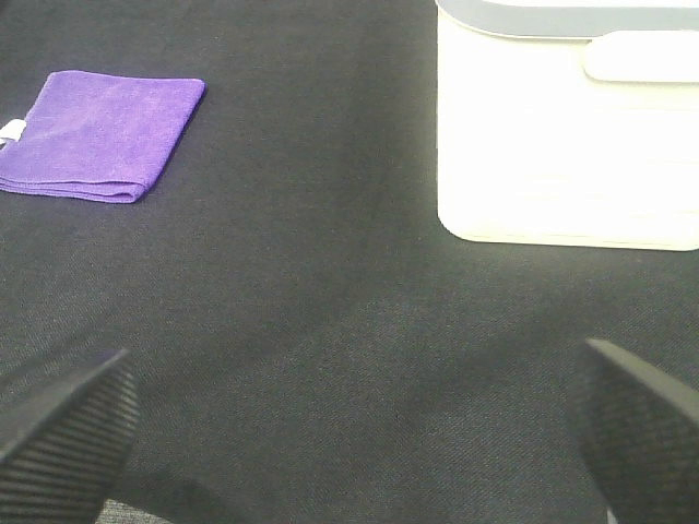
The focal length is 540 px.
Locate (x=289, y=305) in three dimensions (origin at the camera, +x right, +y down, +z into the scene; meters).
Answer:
(-0.045, 0.046, 0.410)

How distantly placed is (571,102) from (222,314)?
275 mm

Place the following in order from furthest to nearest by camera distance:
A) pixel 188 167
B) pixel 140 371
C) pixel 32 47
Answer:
pixel 32 47 → pixel 188 167 → pixel 140 371

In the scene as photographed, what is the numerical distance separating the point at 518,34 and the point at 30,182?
439 millimetres

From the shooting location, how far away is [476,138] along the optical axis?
0.342 metres

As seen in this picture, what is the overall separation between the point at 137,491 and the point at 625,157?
362mm

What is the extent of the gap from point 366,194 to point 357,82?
155mm

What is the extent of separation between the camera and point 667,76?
29.0 cm

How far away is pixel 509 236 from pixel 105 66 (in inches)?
18.65

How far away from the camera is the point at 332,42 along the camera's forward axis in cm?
61.0

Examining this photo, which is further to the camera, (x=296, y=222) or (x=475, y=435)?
(x=296, y=222)

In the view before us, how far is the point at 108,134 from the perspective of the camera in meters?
0.533

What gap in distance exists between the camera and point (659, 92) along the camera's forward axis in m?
0.304

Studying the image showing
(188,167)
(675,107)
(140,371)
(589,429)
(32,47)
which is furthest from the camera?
(32,47)

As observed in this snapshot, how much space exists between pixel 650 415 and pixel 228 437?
12.05 inches

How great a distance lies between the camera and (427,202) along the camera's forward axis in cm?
46.4

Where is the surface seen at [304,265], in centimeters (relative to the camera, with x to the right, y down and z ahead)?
(-3.6, 1.8, 43.1)

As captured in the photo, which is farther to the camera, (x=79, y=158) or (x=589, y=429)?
(x=79, y=158)

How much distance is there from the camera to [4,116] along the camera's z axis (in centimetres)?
56.6

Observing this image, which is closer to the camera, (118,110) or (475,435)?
(475,435)

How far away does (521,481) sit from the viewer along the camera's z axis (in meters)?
0.328

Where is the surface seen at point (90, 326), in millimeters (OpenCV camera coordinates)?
(-190, 61, 404)

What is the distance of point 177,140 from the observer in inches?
20.87
